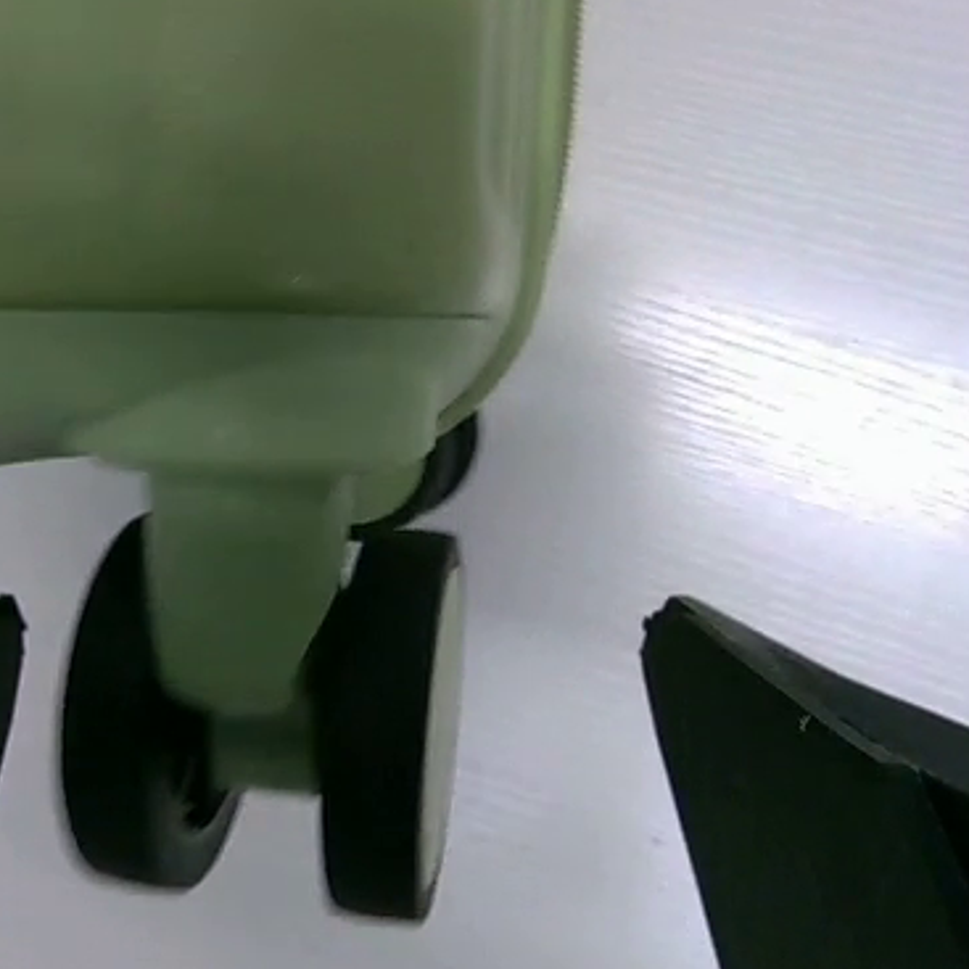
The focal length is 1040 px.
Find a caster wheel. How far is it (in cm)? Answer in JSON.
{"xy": [386, 674], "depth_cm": 13.2}
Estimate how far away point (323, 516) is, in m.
0.128
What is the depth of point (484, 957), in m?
0.353
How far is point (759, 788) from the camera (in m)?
0.108
